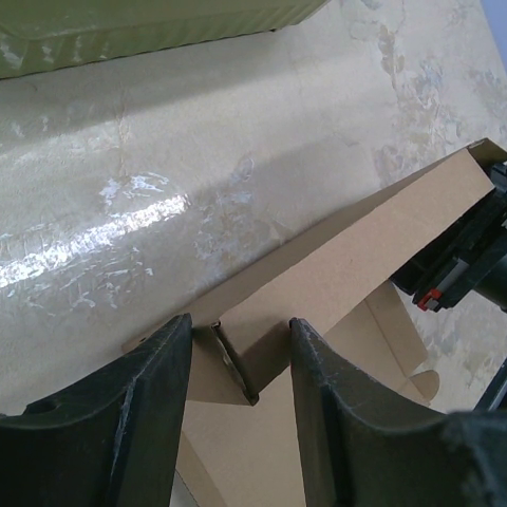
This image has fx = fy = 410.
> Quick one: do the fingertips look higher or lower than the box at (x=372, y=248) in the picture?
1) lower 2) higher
1
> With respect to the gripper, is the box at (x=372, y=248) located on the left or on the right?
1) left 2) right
2
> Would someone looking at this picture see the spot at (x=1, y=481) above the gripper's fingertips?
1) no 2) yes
1
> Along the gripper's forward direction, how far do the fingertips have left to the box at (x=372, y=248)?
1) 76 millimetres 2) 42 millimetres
2
